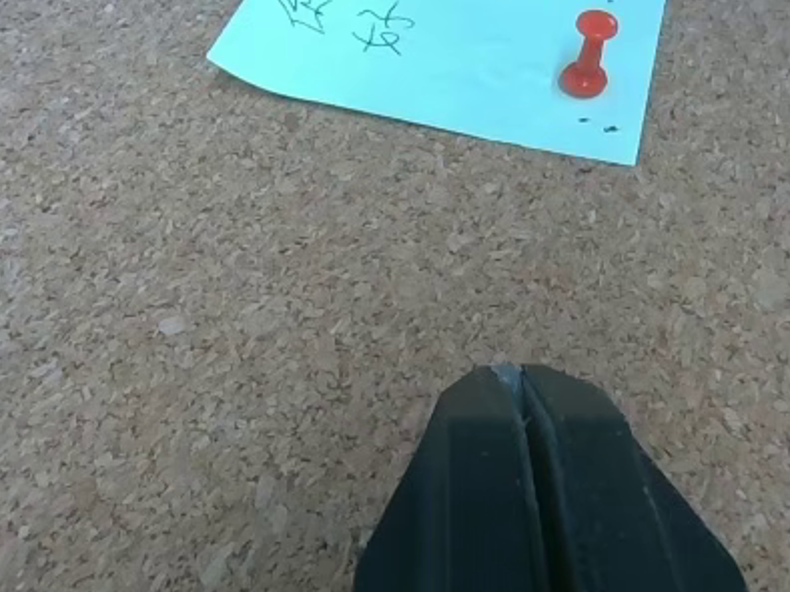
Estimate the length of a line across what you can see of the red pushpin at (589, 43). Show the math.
True span: about 1.4 cm
Opposite edges: (580, 96), (596, 11)
Span in the image = sqrt((596 - 580)^2 + (96 - 11)^2) = 86 px
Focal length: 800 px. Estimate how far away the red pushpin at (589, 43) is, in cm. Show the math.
Distance = focal length * true span / span in the image = 800 * 1.4 / 86 = 13.0 cm
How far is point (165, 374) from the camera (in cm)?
10.9
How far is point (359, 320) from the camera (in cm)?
11.4
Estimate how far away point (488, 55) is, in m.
0.146
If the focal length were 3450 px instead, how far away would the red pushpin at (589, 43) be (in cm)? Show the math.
Distance = focal length * true span / span in the image = 3450 * 1.4 / 86 = 56.2 cm
